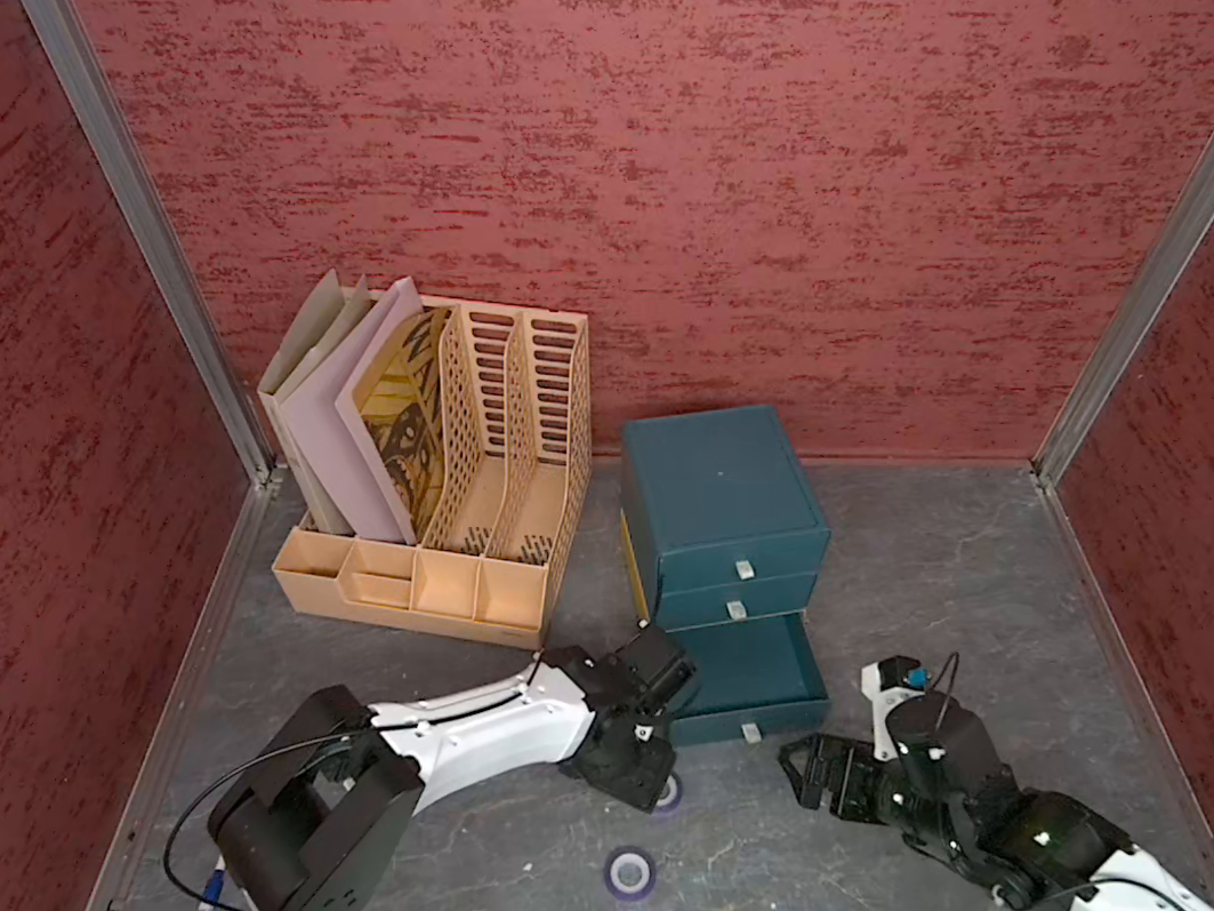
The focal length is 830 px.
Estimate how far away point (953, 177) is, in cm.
93.2
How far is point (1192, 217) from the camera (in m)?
0.950
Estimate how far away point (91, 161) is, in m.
0.880
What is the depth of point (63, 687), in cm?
83.4
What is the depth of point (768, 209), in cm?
96.0
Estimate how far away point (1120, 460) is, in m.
1.109
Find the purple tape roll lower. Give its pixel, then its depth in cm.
(629, 873), 85.7 cm
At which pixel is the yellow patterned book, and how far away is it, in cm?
(401, 402), 100.6 cm
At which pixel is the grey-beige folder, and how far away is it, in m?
(334, 308), 0.968 m
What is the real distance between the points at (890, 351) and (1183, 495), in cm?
39.2
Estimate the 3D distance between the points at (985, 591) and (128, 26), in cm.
116.1
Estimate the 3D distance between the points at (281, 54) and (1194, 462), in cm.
110.3
